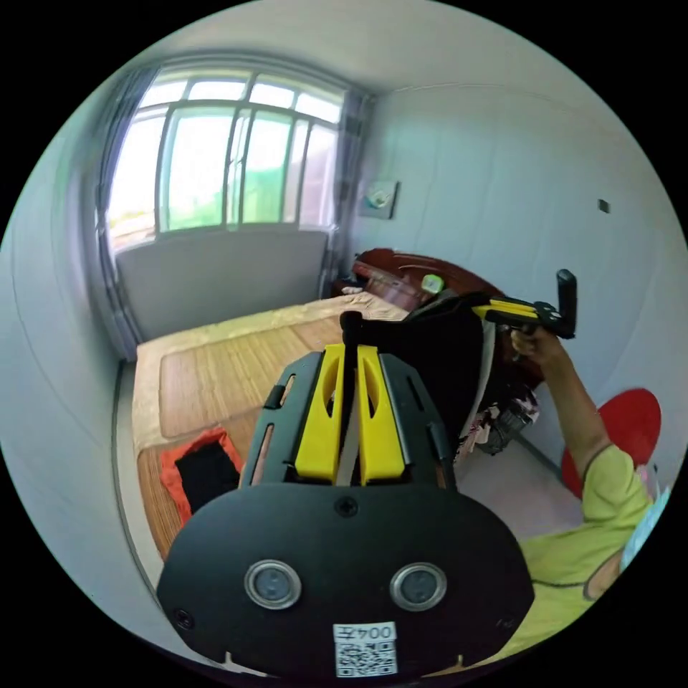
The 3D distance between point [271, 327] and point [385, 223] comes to 1.77 m.
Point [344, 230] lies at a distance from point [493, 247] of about 1.90 m.
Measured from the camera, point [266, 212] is 1.84 m away.
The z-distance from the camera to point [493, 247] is 1.33 m.
